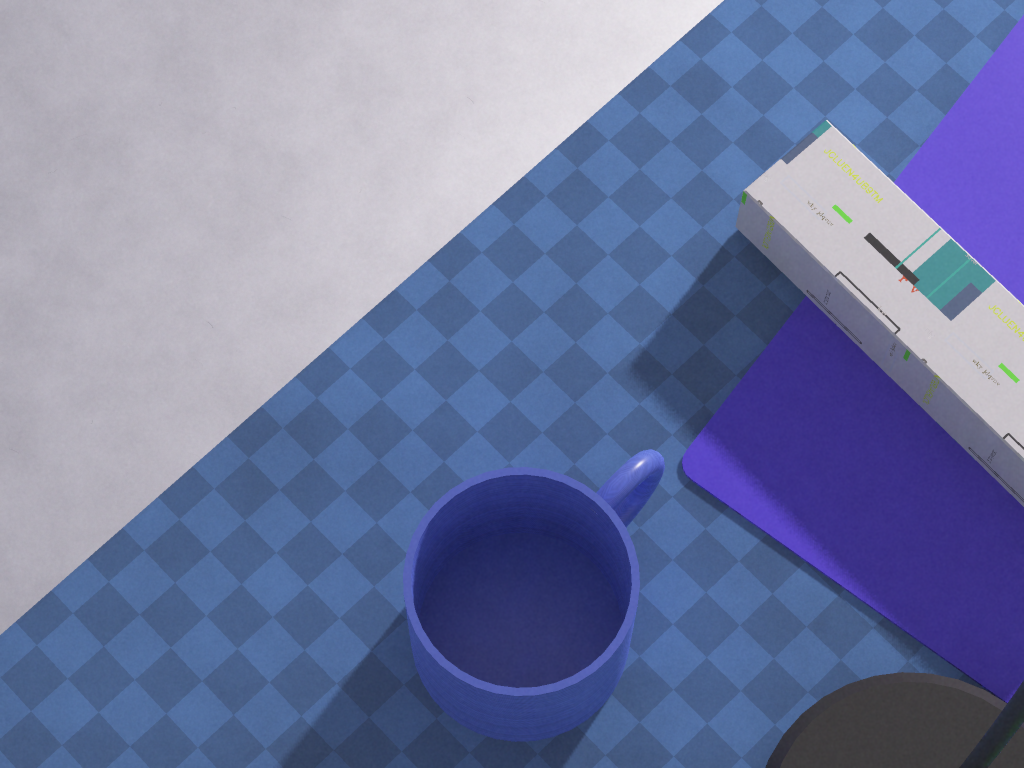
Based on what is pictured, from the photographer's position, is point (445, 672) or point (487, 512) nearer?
point (445, 672)

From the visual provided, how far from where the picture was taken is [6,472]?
1.939 meters

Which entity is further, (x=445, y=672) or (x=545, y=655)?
(x=545, y=655)

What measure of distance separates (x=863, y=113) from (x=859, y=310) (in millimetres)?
110

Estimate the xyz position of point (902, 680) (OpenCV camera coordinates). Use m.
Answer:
(0.152, 0.115, 0.953)

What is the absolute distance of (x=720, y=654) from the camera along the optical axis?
974 mm

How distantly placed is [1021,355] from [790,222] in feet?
0.350

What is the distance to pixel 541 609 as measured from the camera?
38.44 inches

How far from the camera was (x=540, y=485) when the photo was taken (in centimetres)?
92.7

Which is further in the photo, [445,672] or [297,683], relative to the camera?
[297,683]

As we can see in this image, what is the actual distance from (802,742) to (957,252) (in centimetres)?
20.8

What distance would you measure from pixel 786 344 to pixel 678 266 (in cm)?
5.7

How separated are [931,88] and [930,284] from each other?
0.116 metres

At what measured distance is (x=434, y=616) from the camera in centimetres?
97.5

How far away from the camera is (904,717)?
37.30 inches

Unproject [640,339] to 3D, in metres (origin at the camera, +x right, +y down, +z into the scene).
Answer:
(0.053, -0.019, 1.021)

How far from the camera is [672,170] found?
104.8 centimetres

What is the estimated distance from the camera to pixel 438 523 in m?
0.925

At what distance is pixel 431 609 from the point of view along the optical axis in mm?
976

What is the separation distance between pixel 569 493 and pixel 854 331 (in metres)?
0.159

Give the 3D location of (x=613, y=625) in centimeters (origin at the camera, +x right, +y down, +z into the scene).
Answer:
(4.0, 9.6, 97.4)
